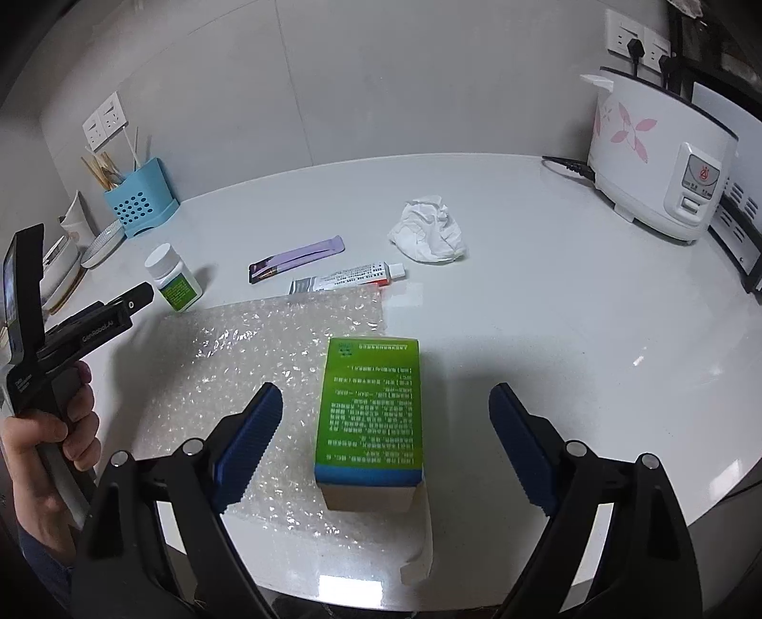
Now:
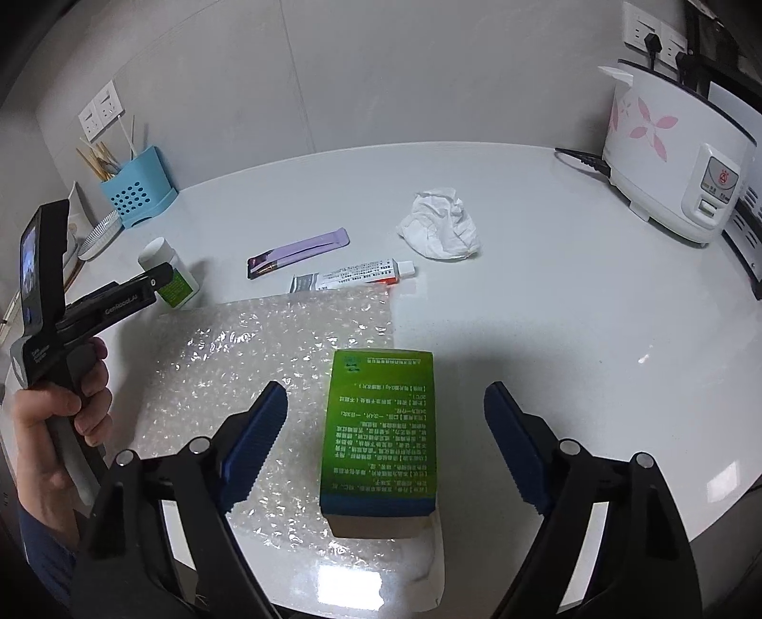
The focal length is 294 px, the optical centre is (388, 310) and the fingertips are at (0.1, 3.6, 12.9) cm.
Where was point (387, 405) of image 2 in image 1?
[377, 384]
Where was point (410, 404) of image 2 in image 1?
[397, 384]
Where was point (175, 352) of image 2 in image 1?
[179, 350]
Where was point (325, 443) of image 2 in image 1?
[320, 420]
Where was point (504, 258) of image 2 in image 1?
[491, 262]
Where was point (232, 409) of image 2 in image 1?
[232, 404]
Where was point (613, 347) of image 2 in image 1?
[600, 347]
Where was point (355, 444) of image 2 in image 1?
[347, 418]
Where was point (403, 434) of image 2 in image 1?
[391, 410]
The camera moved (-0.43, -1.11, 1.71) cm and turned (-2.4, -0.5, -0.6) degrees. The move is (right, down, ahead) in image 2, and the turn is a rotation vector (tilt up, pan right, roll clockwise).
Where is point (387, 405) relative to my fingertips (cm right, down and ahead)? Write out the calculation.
Same point in image 1: (377, 384)
Lens distortion: small
Corrected for the turn = (377, 384) rotated by (2.4, 0.5, 0.6) degrees = (379, 371)
Parallax in y = 371 - 405 = -34 px
Pixels from centre = 371 - 310 = 61 px
Depth = (focal length · move down - pixels from centre · move ahead) / parallax = (294 · (-1.11) - 61 · 1.71) / (-34) = (-326.34 - 104.31) / (-34) = -430.65 / (-34) = 12.7 cm
Right of the camera = (x - centre x) · depth / focal length = (387 - 388) · 12.7 / 294 = 0.0 cm
Down from the camera = (y - centre y) · depth / focal length = (405 - 310) · 12.7 / 294 = 4.1 cm
Offset = (right, down, depth) - fingertips = (0.0, 4.1, 12.7) - (0.1, 3.6, 12.9) = (-0.1, 0.5, -0.2) cm
Between the fingers? yes
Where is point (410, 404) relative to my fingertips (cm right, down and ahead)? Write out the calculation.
Same point in image 1: (397, 384)
Lens distortion: small
Corrected for the turn = (397, 384) rotated by (2.4, 0.5, 0.6) degrees = (399, 371)
Parallax in y = 371 - 404 = -33 px
Pixels from centre = 371 - 310 = 61 px
Depth = (focal length · move down - pixels from centre · move ahead) / parallax = (294 · (-1.11) - 61 · 1.71) / (-33) = (-326.34 - 104.31) / (-33) = -430.65 / (-33) = 13.0 cm
Right of the camera = (x - centre x) · depth / focal length = (410 - 388) · 13.0 / 294 = 1.0 cm
Down from the camera = (y - centre y) · depth / focal length = (404 - 310) · 13.0 / 294 = 4.2 cm
Offset = (right, down, depth) - fingertips = (1.0, 4.2, 13.0) - (0.1, 3.6, 12.9) = (0.9, 0.6, 0.1) cm
Between the fingers? yes
